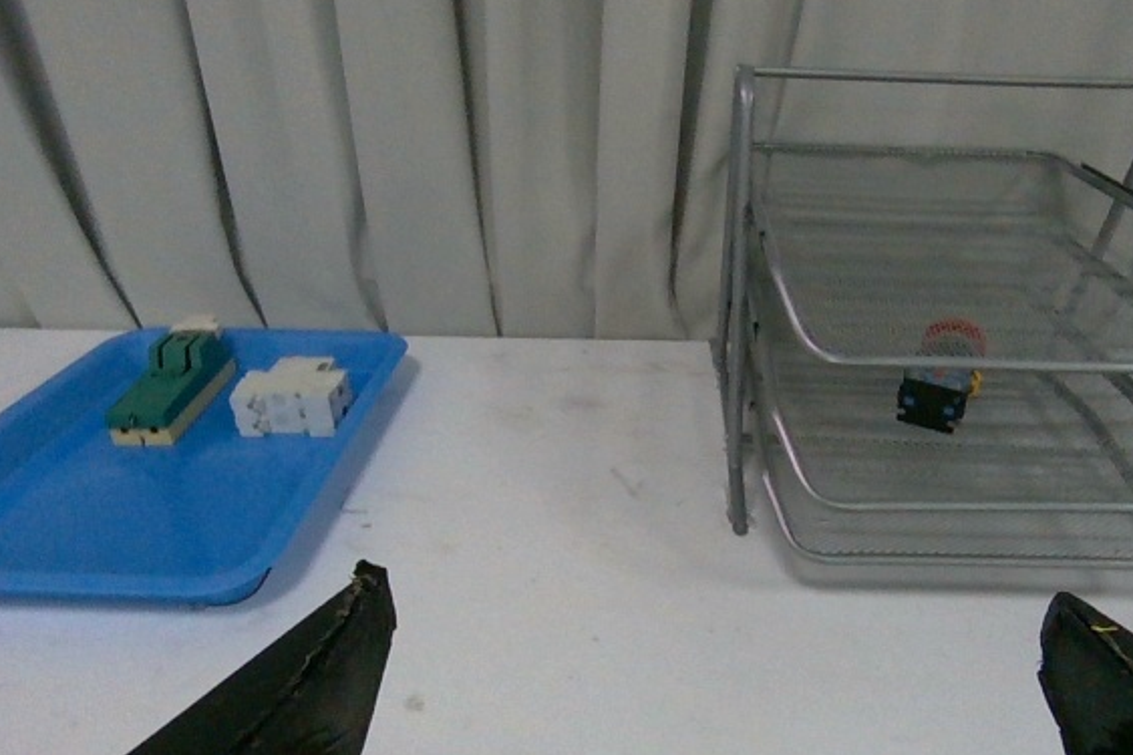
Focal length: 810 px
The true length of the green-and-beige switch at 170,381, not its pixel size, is 12 centimetres.
